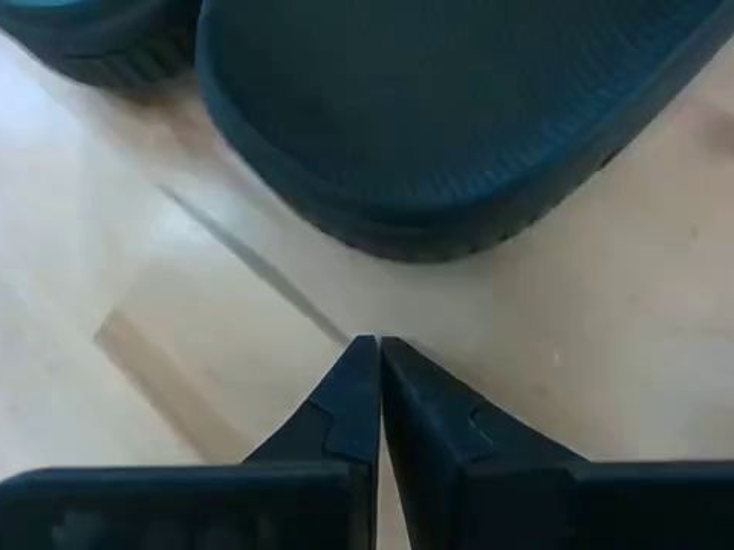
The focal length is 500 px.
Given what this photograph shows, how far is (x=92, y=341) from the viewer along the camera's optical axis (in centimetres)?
14.2

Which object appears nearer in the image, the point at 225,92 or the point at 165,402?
the point at 225,92

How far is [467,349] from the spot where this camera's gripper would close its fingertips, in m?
0.017

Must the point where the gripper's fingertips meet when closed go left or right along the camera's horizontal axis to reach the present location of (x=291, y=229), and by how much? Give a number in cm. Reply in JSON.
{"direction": "left", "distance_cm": 2.6}

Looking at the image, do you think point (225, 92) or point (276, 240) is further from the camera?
point (276, 240)

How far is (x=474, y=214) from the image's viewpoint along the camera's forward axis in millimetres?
93

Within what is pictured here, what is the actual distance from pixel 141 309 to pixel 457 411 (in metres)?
0.103

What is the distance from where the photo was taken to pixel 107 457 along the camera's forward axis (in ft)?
0.438

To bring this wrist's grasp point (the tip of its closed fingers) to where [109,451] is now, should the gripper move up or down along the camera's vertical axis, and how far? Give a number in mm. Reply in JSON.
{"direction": "down", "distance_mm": 30}

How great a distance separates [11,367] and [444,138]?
0.482ft

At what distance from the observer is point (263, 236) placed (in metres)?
0.133

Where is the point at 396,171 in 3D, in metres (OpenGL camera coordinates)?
(0.005, 0.019, -0.094)

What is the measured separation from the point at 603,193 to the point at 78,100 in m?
0.162

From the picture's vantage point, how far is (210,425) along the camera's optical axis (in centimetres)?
12.7

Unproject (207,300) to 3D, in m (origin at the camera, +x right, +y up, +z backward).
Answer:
(-0.044, -0.007, -0.134)

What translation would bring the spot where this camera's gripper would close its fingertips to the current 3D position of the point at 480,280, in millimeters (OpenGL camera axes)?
(20, 18, -5)

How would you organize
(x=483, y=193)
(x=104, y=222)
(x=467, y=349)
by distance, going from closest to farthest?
(x=483, y=193) → (x=467, y=349) → (x=104, y=222)

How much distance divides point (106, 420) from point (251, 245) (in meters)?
0.065

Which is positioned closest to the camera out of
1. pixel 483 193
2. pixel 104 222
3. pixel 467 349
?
pixel 483 193

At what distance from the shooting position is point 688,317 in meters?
0.101

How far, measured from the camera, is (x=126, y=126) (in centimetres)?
15.3

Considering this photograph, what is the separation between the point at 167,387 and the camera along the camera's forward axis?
13.2 cm

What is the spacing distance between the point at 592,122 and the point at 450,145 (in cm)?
2.4

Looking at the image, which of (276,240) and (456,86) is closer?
(456,86)

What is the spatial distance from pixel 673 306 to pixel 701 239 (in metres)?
0.015

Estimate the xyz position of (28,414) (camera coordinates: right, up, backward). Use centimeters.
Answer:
(-10.2, -4.2, -14.3)

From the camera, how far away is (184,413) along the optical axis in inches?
5.10
